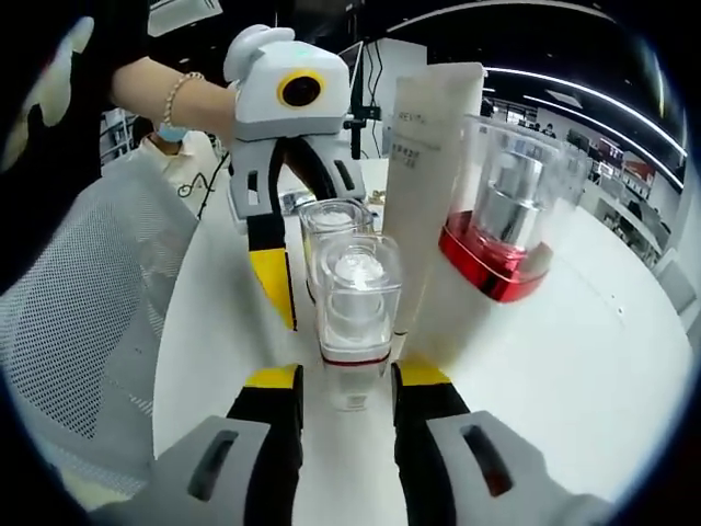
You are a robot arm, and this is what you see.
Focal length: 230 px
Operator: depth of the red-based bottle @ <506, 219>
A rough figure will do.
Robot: Approx. 5cm
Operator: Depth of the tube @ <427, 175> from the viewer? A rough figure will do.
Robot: Approx. 9cm
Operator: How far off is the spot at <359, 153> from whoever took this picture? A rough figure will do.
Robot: Approx. 81cm
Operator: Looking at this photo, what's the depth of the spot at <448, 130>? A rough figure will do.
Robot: Approx. 7cm
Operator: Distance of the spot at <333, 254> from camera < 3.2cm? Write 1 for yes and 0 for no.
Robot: 0
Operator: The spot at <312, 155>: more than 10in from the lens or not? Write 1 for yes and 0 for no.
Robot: 0
